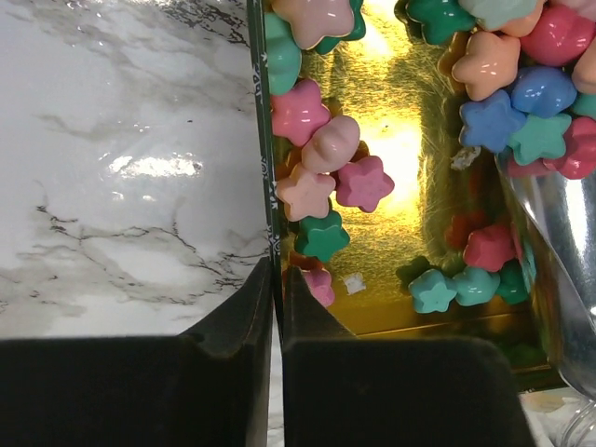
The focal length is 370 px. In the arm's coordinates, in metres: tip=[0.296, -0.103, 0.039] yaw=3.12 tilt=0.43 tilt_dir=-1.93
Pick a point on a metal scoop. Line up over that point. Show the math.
Metal scoop: at (551, 207)
Where the gripper would land: (281, 258)
Gap right in the image ≈ 0.100 m
Gap up in the image ≈ 0.029 m
Image right, in the arm's axes = (cos(yaw), sin(yaw)) = (cos(3.12), sin(3.12)) = (-1.000, 0.022)
Image up, in the arm's axes = (-sin(yaw), cos(yaw)) = (-0.022, -1.000)
Move = gap right * image right + gap up * image up = 0.100 * (-1.000, 0.022) + 0.029 * (-0.022, -1.000) = (-0.101, -0.027) m
Target = tip + move = (0.296, -0.103) + (-0.101, -0.027) = (0.195, -0.130) m
Length of the move = sqrt((-0.101)^2 + (-0.027)^2) = 0.105 m
Lined up already (within 0.02 m)? 0.105 >= 0.02, so no
